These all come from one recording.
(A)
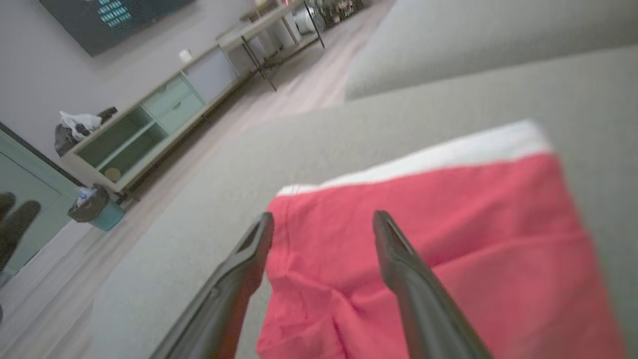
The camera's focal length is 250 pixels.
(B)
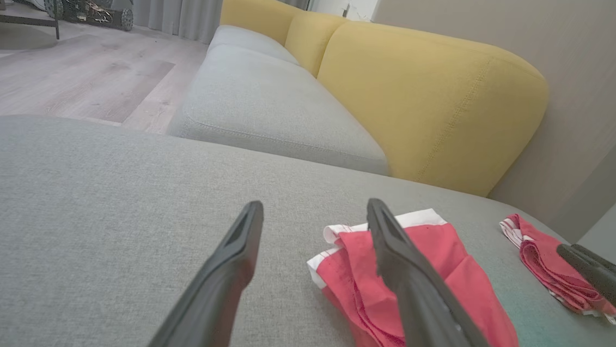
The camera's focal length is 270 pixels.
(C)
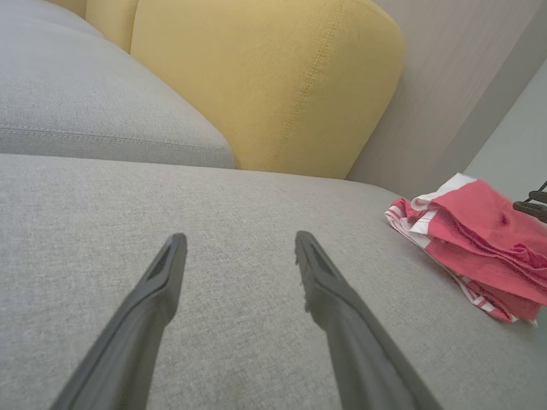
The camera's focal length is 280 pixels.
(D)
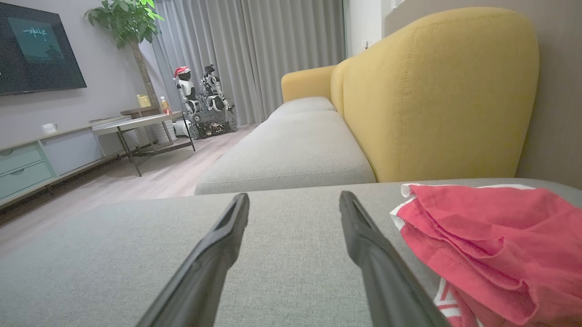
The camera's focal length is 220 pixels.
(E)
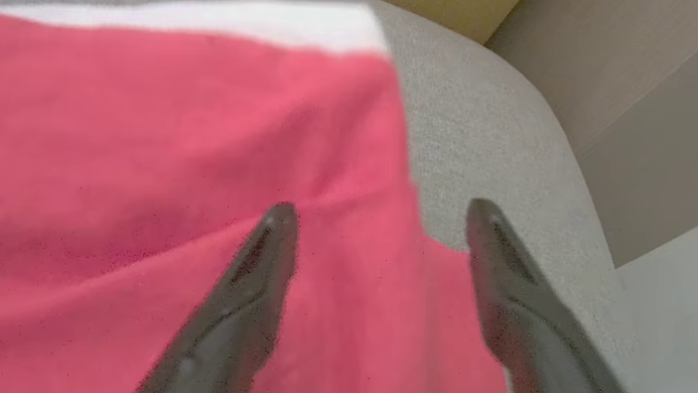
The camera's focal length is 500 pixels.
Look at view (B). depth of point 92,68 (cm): 152
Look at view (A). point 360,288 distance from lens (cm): 13
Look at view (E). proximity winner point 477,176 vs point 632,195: point 477,176
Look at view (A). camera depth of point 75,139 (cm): 156
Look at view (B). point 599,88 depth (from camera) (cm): 60
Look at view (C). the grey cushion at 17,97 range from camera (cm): 35
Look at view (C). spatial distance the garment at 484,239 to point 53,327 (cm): 34
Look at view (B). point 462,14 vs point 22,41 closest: point 462,14
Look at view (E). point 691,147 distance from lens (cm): 38
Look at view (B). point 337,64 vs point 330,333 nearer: point 330,333
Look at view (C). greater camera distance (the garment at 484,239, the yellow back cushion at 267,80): yellow back cushion
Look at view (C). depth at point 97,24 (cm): 159
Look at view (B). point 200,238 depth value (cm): 24
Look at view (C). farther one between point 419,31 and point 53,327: point 419,31
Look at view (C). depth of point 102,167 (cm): 25
